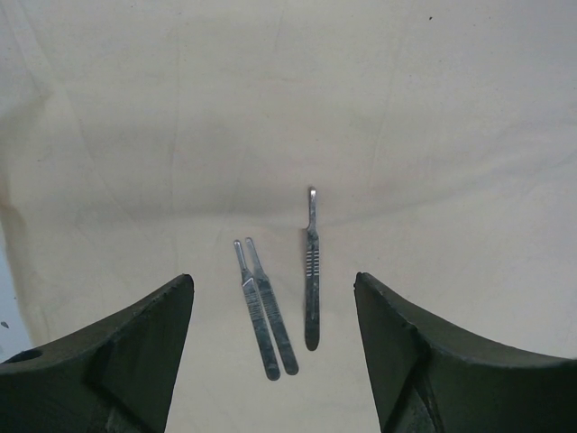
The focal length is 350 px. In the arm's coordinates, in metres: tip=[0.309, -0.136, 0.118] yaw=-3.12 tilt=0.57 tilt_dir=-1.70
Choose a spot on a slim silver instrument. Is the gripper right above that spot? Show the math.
Slim silver instrument: at (249, 288)
Spot straight below the gripper: (267, 213)
Error right in the image ≈ -0.014 m
Error up in the image ≈ -0.059 m
Image right, in the arm's axes = (cos(yaw), sin(yaw)) = (cos(-3.12), sin(-3.12)) = (-1.000, -0.022)
Image up, in the arm's axes = (-sin(yaw), cos(yaw)) = (0.022, -1.000)
Move = error right · image right + error up · image up = -0.014 · (-1.000, -0.022) + (-0.059) · (0.022, -1.000) = (0.013, 0.059) m
Goal = tip + move = (0.309, -0.136) + (0.013, 0.059) = (0.322, -0.077) m
Distance to move = √(0.013² + 0.059²) = 0.060 m
Lined up (within 0.02 m)? 0.060 ≥ 0.02, so no
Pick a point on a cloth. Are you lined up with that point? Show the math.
Cloth: at (171, 128)
Spot straight below the gripper: (267, 213)
Error right in the image ≈ -0.060 m
Error up in the image ≈ 0.057 m
Image right, in the arm's axes = (cos(yaw), sin(yaw)) = (cos(-3.12), sin(-3.12)) = (-1.000, -0.022)
Image up, in the arm's axes = (-sin(yaw), cos(yaw)) = (0.022, -1.000)
Move = error right · image right + error up · image up = -0.060 · (-1.000, -0.022) + 0.057 · (0.022, -1.000) = (0.061, -0.056) m
Goal = tip + move = (0.309, -0.136) + (0.061, -0.056) = (0.370, -0.192) m
Distance to move = √(0.061² + (-0.056)²) = 0.083 m
Lined up (within 0.02 m)? 0.083 ≥ 0.02, so no
